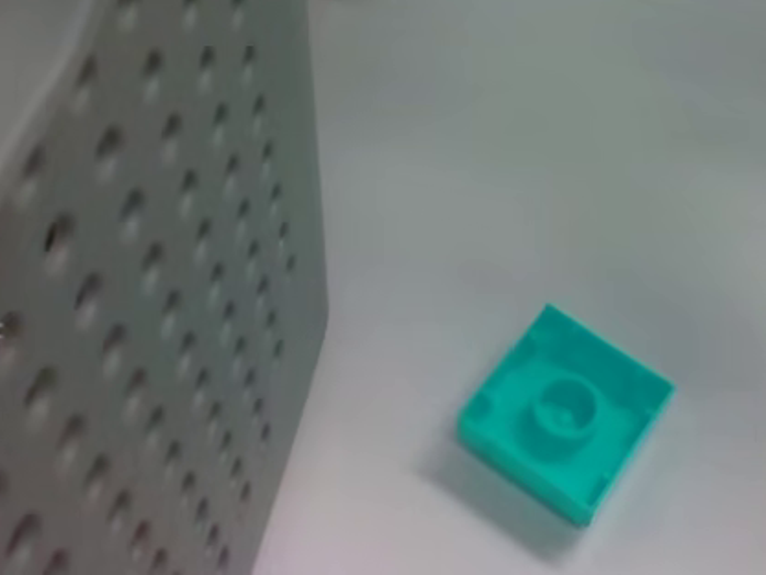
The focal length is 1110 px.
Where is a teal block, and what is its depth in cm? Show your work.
Location: (559, 417)
Opposite edges: (515, 483), (607, 343)
Span in pixels = √((607 - 515)² + (483 - 343)²) = 168 px
Real span ≈ 3.3 cm
Distance = focal length × real span / span in pixels = 1110 × 3.3 / 168 = 21.8 cm
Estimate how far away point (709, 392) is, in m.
0.234
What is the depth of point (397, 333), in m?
0.239
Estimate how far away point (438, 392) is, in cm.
23.1
